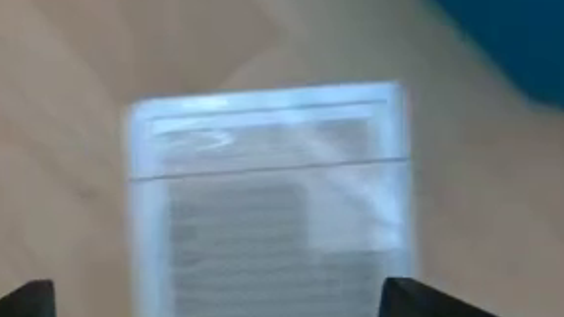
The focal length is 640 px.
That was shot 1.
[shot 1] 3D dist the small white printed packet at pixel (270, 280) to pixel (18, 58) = 9.4 cm
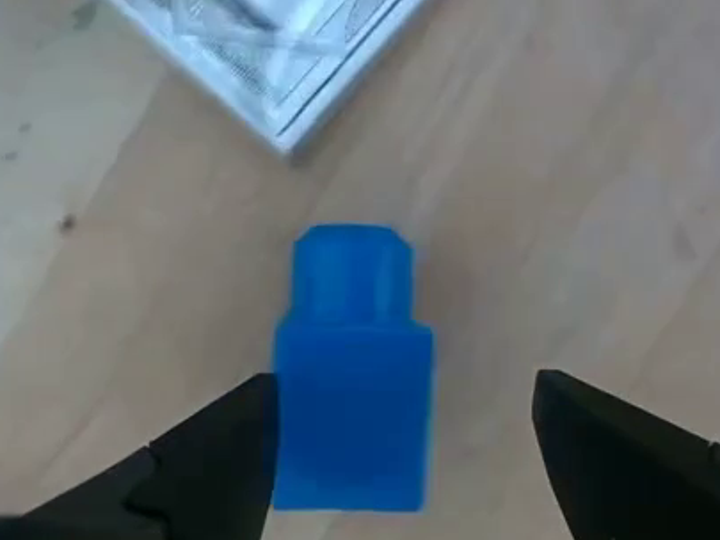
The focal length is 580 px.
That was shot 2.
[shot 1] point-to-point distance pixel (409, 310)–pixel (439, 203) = 8.1 cm
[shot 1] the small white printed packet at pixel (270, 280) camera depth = 17.1 cm
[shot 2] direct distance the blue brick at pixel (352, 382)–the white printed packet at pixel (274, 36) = 7.3 cm
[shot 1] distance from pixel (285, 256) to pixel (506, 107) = 6.9 cm
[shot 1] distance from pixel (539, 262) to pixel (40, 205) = 13.2 cm
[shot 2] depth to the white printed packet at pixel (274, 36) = 12.1 cm
